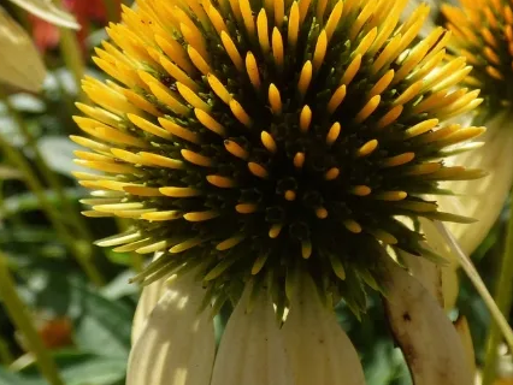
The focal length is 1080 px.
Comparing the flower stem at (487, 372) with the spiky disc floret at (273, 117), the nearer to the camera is the spiky disc floret.
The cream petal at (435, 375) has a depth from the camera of 116mm.
